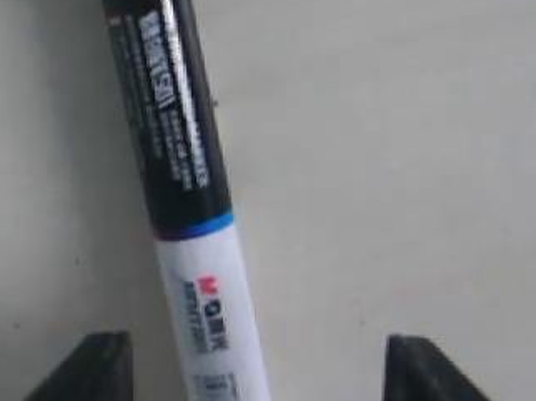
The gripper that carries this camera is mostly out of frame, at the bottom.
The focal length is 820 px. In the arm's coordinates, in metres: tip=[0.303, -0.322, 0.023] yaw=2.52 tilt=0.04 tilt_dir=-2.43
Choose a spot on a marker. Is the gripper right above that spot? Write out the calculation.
Marker: pixel (175, 148)
Going straight down, the gripper lands at: (264, 304)
Gap right in the picture ≈ -0.015 m
Gap up in the picture ≈ 0.031 m
Picture right, in the arm's axes = (cos(yaw), sin(yaw)) = (cos(2.52), sin(2.52)) = (-0.813, 0.582)
Picture up, in the arm's axes = (-sin(yaw), cos(yaw)) = (-0.582, -0.813)
Move = gap right · picture right + gap up · picture up = -0.015 · (-0.813, 0.582) + 0.031 · (-0.582, -0.813) = (-0.006, -0.034) m
Goal = tip + move = (0.303, -0.322) + (-0.006, -0.034) = (0.297, -0.356) m
Length of the move = √((-0.006)² + (-0.034)²) = 0.035 m
Lined up (within 0.02 m)? 0.035 ≥ 0.02, so no
